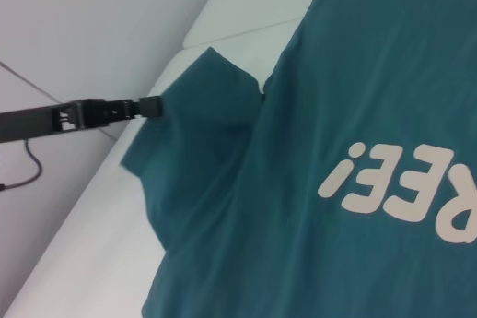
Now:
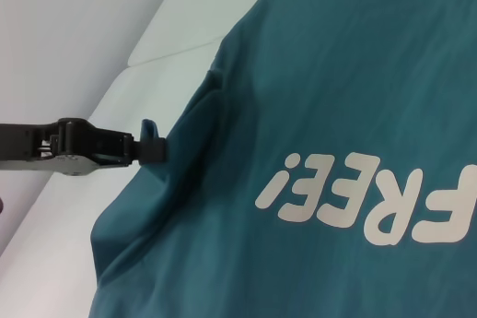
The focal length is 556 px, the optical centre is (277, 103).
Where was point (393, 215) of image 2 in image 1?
[468, 211]
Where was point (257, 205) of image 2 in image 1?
[320, 193]
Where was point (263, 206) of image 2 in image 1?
[326, 195]
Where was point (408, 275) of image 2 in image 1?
out of view
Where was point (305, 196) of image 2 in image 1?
[370, 187]
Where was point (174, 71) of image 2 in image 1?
[230, 54]
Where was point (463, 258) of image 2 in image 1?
out of view
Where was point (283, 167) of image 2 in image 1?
[346, 156]
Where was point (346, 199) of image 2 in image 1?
[416, 192]
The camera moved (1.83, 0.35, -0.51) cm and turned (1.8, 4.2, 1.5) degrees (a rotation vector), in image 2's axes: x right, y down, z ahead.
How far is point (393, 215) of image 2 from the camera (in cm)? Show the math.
Match in image 1: (468, 211)
Lens distortion: small
With the camera's turn undone = (468, 211) rotated by (-1.8, -4.2, -1.5) degrees = (427, 222)
Disparity in x = 427 - 393 = 34 px
Pixels from centre = 427 - 277 = 150 px
Depth = (focal length * move right - pixels from centre * move ahead) / disparity = (556 * 1.83 - 150 * (-0.51)) / 34 = (1017.48 - (-76.5)) / 34 = 1093.98 / 34 = 32.2 cm
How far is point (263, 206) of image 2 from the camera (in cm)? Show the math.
Match in image 1: (326, 195)
Lens distortion: small
With the camera's turn undone = (326, 195) rotated by (-1.8, -4.2, -1.5) degrees = (288, 212)
Disparity in x = 288 - 263 = 25 px
Pixels from centre = 288 - 277 = 11 px
Depth = (focal length * move right - pixels from centre * move ahead) / disparity = (556 * 1.83 - 11 * (-0.51)) / 25 = (1017.48 - (-5.61)) / 25 = 1023.09 / 25 = 40.9 cm
